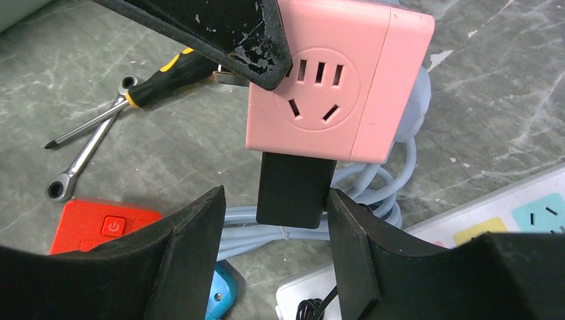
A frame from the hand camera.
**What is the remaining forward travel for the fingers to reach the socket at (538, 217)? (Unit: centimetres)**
1.1 centimetres

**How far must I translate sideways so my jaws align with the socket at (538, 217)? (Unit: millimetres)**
172 millimetres right

